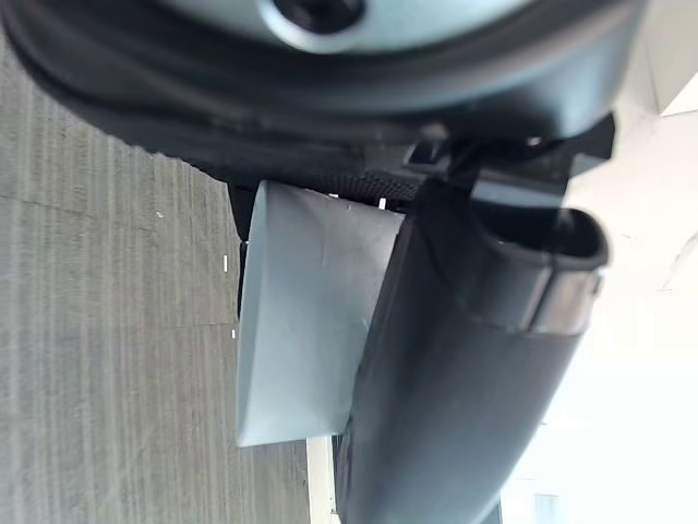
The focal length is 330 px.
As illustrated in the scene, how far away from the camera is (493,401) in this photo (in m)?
0.061

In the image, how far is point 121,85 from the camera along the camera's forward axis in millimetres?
46

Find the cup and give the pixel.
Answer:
[307,317]

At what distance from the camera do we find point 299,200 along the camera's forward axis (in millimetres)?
100

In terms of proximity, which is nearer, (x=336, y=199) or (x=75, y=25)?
(x=75, y=25)

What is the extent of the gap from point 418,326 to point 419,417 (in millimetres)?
19

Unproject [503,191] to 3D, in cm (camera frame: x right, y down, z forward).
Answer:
(2.3, -1.4, 5.5)

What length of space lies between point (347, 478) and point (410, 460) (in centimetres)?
2.8

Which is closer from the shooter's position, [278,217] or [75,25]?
[75,25]

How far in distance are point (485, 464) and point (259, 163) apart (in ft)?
0.243

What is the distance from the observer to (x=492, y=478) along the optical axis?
0.226ft

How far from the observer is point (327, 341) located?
3.68 inches

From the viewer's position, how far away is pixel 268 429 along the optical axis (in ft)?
0.302

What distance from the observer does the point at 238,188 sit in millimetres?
119

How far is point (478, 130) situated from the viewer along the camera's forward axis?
1.98 inches

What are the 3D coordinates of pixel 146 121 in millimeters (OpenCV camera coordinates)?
(-33, -23, 50)

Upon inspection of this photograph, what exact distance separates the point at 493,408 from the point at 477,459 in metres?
0.014

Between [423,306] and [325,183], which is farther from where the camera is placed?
[325,183]
